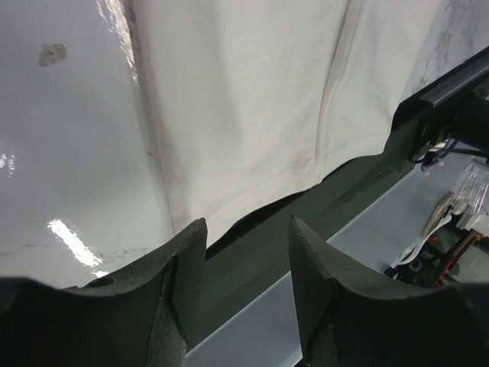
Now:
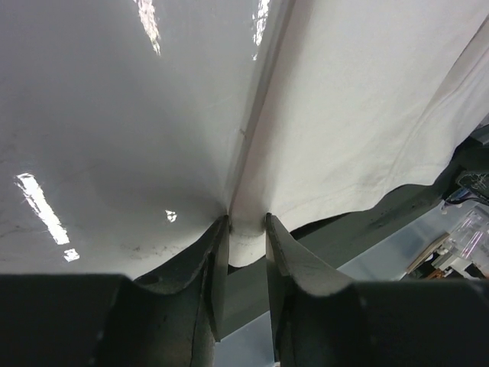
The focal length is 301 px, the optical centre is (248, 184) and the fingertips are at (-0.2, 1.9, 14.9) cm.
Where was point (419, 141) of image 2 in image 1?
[339, 121]
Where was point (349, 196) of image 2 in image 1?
[285, 180]
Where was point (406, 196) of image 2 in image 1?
[367, 167]
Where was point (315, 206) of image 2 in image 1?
[253, 195]
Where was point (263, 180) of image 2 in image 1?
[180, 188]
